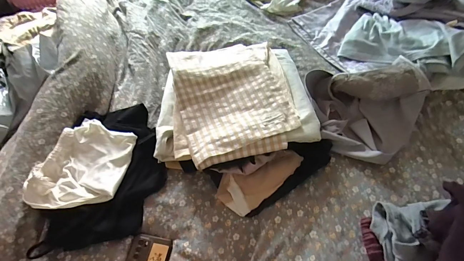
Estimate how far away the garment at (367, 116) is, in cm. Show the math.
Opposite edges: (305, 87), (430, 87)
Real span ≈ 27.3 cm
Span in the image = 430 - 305 = 125 px
Focal length ≈ 270 px
Depth = focal length · real span / span in the image = 270 · 27.3 / 125 = 59.0 cm
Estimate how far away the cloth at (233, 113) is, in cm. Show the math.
Opposite edges: (173, 118), (299, 118)
Real span ≈ 28.6 cm
Span in the image = 299 - 173 = 126 px
Depth = focal length · real span / span in the image = 270 · 28.6 / 126 = 61.3 cm
